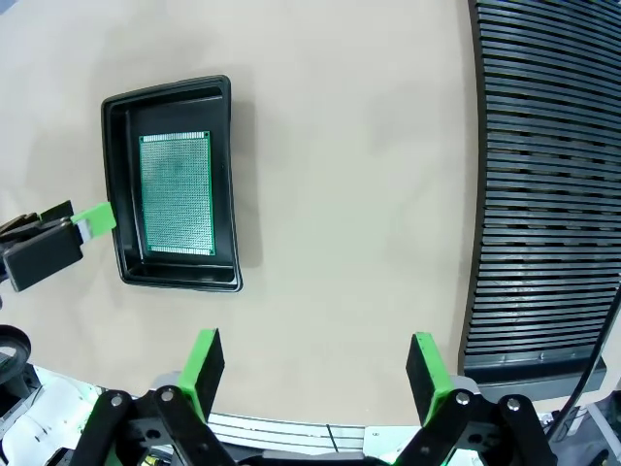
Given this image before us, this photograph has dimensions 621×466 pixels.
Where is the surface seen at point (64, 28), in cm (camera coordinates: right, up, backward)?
(-29.8, 25.7, -28.4)

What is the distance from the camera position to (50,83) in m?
0.306

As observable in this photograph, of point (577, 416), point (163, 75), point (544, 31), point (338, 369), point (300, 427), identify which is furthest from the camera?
point (577, 416)

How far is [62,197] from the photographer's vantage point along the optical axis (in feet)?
1.130

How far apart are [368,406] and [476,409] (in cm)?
31.0

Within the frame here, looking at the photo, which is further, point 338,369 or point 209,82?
point 338,369

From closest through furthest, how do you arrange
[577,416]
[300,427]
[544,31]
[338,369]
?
[544,31] → [338,369] → [300,427] → [577,416]

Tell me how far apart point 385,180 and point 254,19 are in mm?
188

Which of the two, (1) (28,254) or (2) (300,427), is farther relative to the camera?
(2) (300,427)

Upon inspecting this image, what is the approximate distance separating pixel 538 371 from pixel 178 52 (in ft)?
1.570

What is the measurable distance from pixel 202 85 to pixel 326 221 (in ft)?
0.532

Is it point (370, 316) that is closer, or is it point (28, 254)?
point (28, 254)

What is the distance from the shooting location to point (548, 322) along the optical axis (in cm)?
28.4

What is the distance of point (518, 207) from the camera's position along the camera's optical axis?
0.867ft

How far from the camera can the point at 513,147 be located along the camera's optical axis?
0.248 metres

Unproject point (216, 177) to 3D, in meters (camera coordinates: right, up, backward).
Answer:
(-0.087, 0.059, -0.311)

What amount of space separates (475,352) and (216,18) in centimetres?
40.4

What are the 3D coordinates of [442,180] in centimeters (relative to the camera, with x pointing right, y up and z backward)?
(11.6, 5.4, -28.7)

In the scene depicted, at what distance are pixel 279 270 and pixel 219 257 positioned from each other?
0.201 ft

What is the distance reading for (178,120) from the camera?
0.300m

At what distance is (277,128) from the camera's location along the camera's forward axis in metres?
0.293

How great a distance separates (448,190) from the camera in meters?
0.288

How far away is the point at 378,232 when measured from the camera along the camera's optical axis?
12.11 inches
